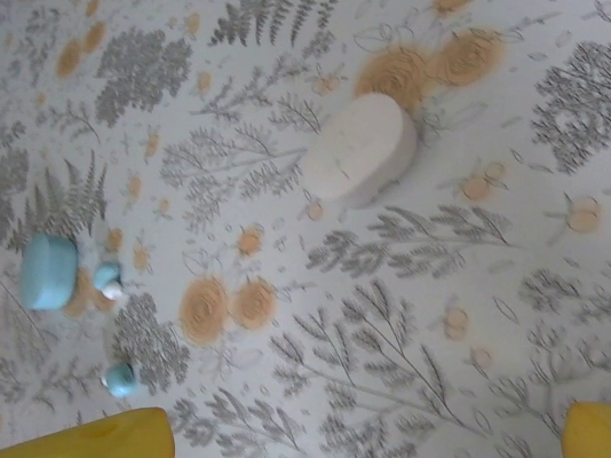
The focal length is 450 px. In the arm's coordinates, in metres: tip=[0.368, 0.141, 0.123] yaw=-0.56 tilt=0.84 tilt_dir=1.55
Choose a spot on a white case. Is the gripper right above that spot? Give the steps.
White case: at (359, 150)
Going straight down, the gripper lands at: (496, 399)
Gap right in the image ≈ -0.046 m
Gap up in the image ≈ 0.113 m
Image right, in the arm's axes = (cos(yaw), sin(yaw)) = (cos(-0.56), sin(-0.56)) = (0.847, -0.531)
Image up, in the arm's axes = (-sin(yaw), cos(yaw)) = (0.531, 0.847)
Move = gap right × image right + gap up × image up = -0.046 × (0.847, -0.531) + 0.113 × (0.531, 0.847) = (0.021, 0.120) m
New position = tip + move = (0.368, 0.141) + (0.021, 0.120) = (0.389, 0.261) m
Distance to move = √(0.021² + 0.120²) = 0.122 m
Lined up (within 0.02 m)? 0.122 ≥ 0.02, so no
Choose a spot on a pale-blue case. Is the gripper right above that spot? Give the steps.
Pale-blue case: at (48, 270)
Going straight down, the gripper lands at: (496, 399)
Gap right in the image ≈ -0.317 m
Gap up in the image ≈ 0.090 m
Image right, in the arm's axes = (cos(yaw), sin(yaw)) = (cos(-0.56), sin(-0.56)) = (0.847, -0.531)
Image up, in the arm's axes = (-sin(yaw), cos(yaw)) = (0.531, 0.847)
Move = gap right × image right + gap up × image up = -0.317 × (0.847, -0.531) + 0.090 × (0.531, 0.847) = (-0.221, 0.245) m
New position = tip + move = (0.368, 0.141) + (-0.221, 0.245) = (0.147, 0.386) m
Distance to move = √((-0.221)² + 0.245²) = 0.330 m
Lined up (within 0.02 m)? 0.330 ≥ 0.02, so no
